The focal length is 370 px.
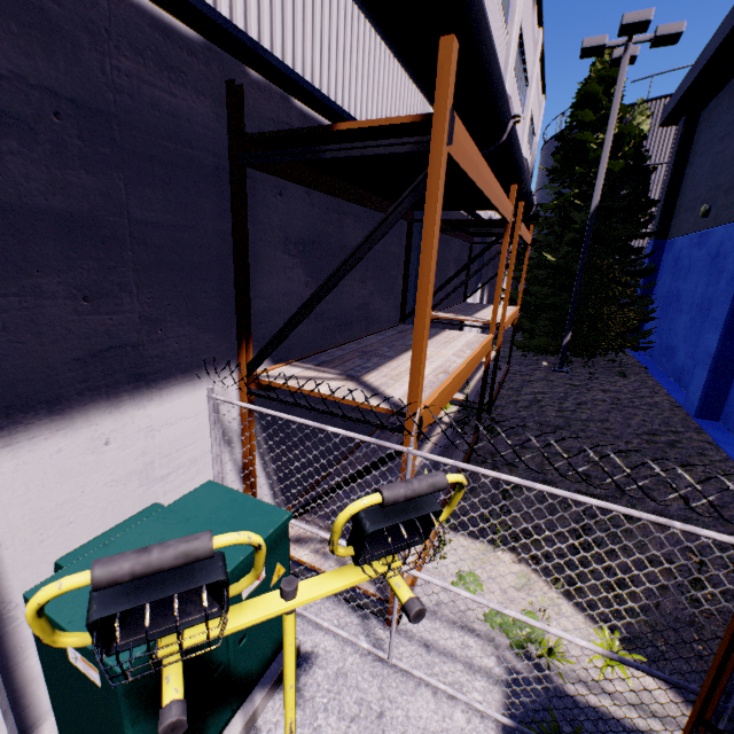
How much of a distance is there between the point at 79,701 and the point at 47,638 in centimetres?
186

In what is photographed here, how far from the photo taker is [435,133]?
2.41m

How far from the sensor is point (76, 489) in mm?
2551

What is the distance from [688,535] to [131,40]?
316 inches

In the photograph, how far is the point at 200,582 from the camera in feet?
3.18

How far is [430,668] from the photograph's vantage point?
3.07m

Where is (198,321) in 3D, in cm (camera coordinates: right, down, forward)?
(-148, -40, 323)

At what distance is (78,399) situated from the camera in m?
2.47

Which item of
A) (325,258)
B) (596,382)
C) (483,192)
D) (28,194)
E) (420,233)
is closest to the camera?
(28,194)

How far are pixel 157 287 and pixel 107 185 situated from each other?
723 mm

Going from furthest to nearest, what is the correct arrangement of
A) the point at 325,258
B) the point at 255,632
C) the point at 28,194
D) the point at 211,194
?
1. the point at 325,258
2. the point at 211,194
3. the point at 255,632
4. the point at 28,194

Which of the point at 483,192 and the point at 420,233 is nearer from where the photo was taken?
the point at 483,192

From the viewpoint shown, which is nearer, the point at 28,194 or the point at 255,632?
the point at 28,194

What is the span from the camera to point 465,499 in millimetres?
5668

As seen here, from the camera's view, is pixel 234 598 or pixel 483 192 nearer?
pixel 234 598

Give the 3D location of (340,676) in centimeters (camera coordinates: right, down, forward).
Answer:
(-23, 267, 317)

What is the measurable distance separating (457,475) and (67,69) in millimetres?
3049

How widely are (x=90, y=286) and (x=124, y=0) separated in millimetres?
1807

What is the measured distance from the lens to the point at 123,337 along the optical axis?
8.74 ft

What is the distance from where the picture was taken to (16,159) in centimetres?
199

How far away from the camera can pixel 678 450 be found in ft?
25.2

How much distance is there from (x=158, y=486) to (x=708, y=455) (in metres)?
9.84

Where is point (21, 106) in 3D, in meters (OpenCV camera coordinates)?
(-1.86, -1.40, 1.97)
